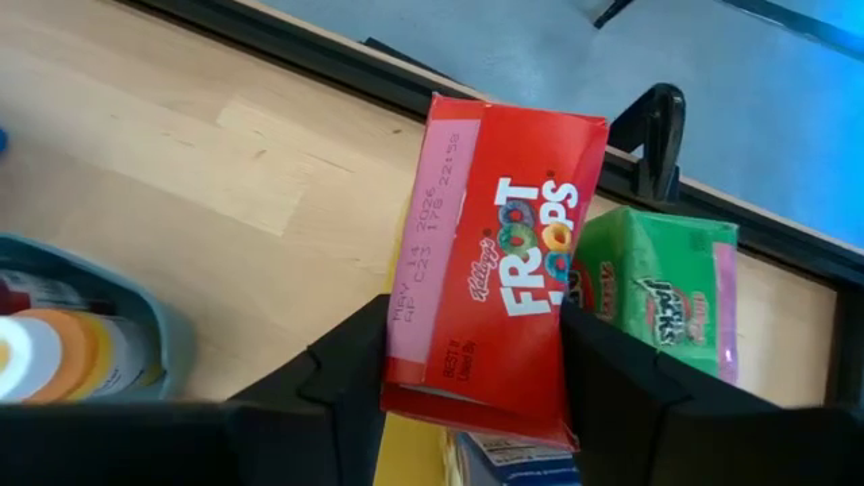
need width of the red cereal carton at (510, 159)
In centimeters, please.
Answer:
around 3.4 centimeters
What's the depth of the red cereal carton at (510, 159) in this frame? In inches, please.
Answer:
around 3.7 inches
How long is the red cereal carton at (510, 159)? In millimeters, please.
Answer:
around 69 millimeters
